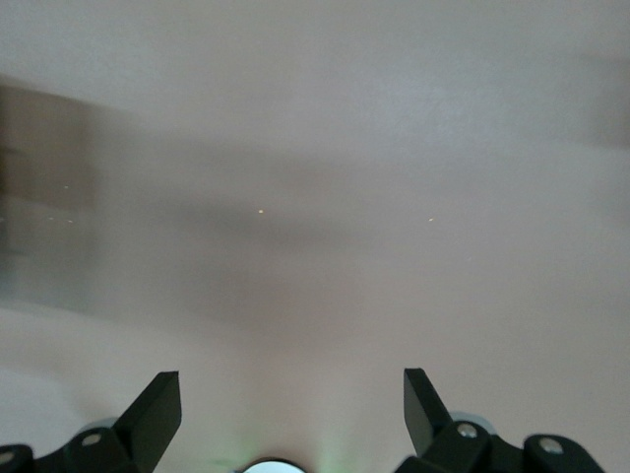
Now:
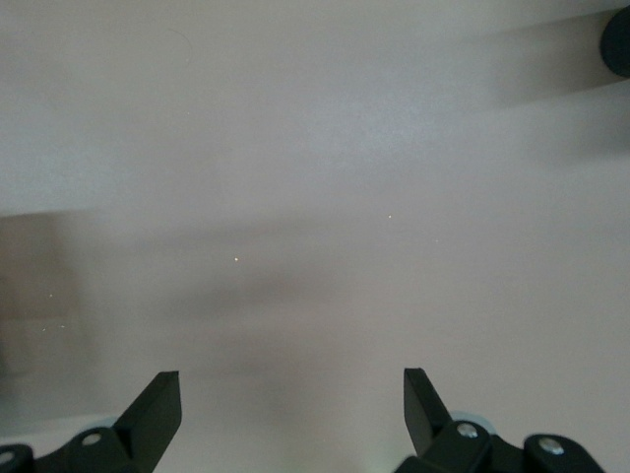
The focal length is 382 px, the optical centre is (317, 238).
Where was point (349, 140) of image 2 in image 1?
[418, 127]
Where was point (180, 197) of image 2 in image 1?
[223, 129]
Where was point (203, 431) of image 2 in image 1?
[179, 362]
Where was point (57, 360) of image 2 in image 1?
[57, 251]
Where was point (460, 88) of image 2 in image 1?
[556, 108]
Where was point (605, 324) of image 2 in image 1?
[603, 393]
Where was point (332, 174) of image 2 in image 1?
[387, 157]
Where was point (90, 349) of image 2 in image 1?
[91, 251]
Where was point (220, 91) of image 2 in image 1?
[300, 28]
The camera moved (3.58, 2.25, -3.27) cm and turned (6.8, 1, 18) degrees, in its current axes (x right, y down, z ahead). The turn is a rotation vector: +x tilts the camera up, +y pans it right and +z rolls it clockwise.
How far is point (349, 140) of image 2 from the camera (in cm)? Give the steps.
In image 1: (418, 127)
Lens distortion: small
Without the rotation = (418, 127) rotated by (-6.8, -1, -18) degrees = (377, 151)
Shift in x = 377 - 349 = 28 px
Pixels from centre = 377 - 317 = 60 px
Depth = (focal length × move right - pixels from centre × move ahead) / shift = (382 × 3.58 - 60 × (-3.27)) / 28 = (1367.56 - (-196.2)) / 28 = 1563.76 / 28 = 55.8 cm
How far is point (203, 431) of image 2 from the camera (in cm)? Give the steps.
In image 1: (179, 362)
Lens distortion: small
Without the rotation = (179, 362) rotated by (-6.8, -1, -18) degrees = (219, 455)
Shift in y = 455 - 431 = 24 px
Pixels from centre = 455 - 238 = 217 px
Depth = (focal length × move down - pixels from centre × move ahead) / shift = (382 × 2.25 - 217 × (-3.27)) / 24 = (859.5 - (-709.59)) / 24 = 1569.09 / 24 = 65.4 cm
